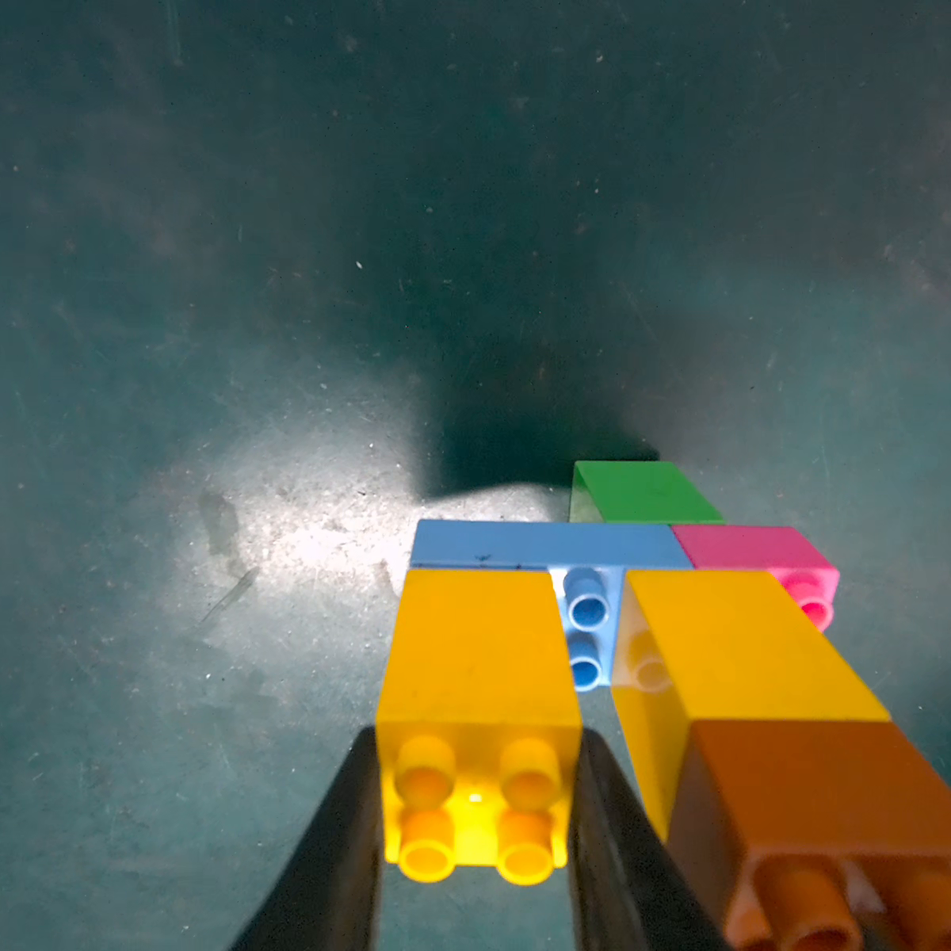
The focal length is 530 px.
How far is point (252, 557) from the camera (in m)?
0.161
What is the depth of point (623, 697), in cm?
11.4
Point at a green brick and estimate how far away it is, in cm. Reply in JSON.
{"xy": [648, 493], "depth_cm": 14.6}
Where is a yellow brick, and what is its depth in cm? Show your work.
Location: (479, 718)
Edges: (376, 723), (581, 729)
Apparent size = sqrt((581 - 376)^2 + (729 - 723)^2) = 205 px
True size ≈ 3.1 cm
Depth = focal length * true size / apparent size = 530 * 3.1 / 205 = 8.0 cm
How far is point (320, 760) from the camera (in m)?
0.193
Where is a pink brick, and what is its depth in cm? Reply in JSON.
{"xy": [780, 552], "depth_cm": 11.9}
